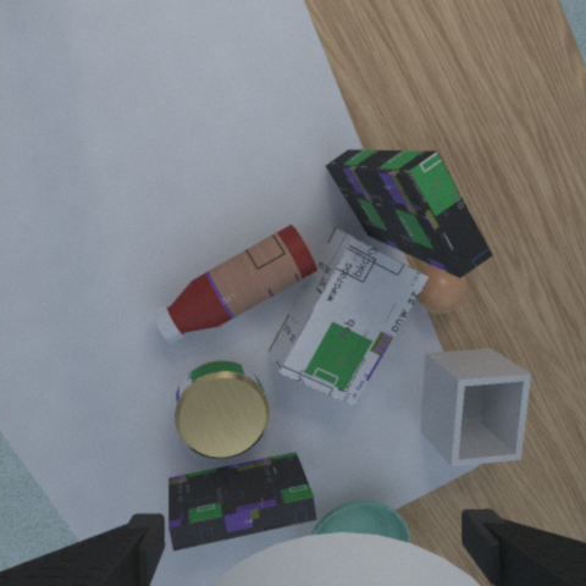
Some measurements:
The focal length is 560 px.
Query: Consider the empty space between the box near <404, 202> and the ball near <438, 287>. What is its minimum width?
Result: 5 cm
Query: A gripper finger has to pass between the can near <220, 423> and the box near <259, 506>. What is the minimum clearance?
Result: 3 cm
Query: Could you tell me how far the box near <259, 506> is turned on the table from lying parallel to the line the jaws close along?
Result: 6°
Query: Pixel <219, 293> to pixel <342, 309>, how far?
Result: 10 cm
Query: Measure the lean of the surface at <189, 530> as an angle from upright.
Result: 89°
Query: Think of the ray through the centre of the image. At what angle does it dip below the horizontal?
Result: 71°
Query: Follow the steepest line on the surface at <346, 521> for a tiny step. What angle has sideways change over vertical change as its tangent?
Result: 90°
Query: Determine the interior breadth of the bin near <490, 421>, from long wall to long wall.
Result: 6 cm
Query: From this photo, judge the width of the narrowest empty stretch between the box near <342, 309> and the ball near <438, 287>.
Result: 1 cm
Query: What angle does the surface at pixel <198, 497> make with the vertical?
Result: 0°
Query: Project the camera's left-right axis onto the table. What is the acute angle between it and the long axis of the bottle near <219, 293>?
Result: 27°
